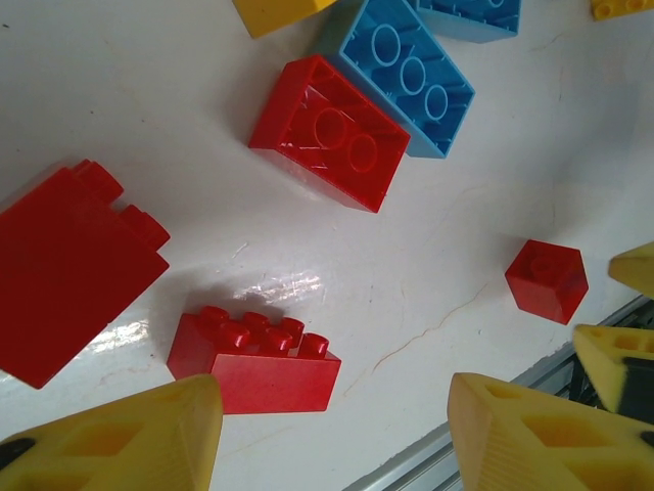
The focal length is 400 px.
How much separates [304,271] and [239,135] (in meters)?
0.058

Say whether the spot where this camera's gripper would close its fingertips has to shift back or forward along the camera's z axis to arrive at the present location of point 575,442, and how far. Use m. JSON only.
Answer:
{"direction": "back", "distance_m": 0.024}

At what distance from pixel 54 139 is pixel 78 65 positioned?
0.020 m

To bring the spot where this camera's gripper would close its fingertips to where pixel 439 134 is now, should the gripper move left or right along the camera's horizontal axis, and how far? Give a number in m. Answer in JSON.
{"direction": "right", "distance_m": 0.043}

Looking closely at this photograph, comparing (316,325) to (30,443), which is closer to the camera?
(30,443)

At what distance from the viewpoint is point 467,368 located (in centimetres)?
25.1

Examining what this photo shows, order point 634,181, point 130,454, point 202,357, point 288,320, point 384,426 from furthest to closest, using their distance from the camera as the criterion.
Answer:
point 634,181 → point 384,426 → point 288,320 → point 202,357 → point 130,454

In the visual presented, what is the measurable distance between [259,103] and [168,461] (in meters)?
0.108

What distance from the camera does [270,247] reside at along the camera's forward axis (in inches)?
5.88

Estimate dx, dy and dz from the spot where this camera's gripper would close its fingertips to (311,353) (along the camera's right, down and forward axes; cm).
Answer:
(-0.7, 0.2, 4.2)

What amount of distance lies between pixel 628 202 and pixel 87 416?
42.2 cm

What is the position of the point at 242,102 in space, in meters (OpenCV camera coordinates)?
(-0.028, -0.047, 0.132)

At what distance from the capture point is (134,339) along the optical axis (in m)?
0.127

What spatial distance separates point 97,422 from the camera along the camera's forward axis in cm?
7.1

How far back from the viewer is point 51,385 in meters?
0.116

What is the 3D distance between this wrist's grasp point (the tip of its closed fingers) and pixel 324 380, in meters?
0.045

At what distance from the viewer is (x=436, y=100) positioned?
155 mm

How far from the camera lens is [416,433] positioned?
9.16 inches

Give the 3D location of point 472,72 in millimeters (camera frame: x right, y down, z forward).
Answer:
(71, -84, 194)

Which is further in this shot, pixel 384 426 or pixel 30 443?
pixel 384 426

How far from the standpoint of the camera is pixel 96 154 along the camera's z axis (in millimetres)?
111

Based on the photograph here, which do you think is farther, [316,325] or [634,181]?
[634,181]

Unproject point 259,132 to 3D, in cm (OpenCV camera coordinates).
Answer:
(-2.2, -3.6, 13.0)

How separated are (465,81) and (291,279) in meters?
0.103

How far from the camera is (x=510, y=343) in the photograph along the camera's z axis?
27.6 centimetres

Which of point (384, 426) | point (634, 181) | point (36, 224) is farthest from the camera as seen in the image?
point (634, 181)

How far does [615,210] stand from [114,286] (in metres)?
0.383
